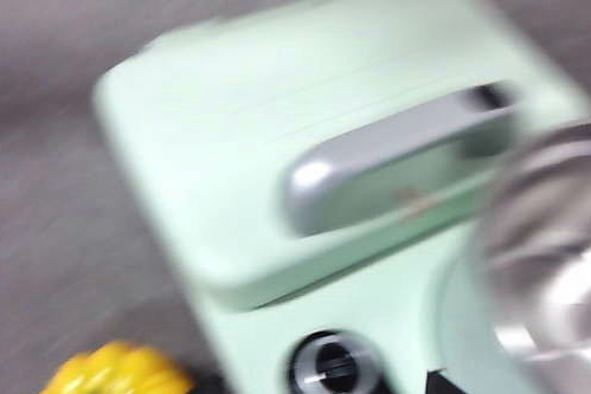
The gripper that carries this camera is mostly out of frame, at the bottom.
<question>What's the depth to the lid seen at (227,105)? In centimeters, please. Number only.</question>
<answer>29.8</answer>
<question>Which direction, left or right, aligns the end effector with the lid seen at (227,105)?</question>
<answer>left</answer>
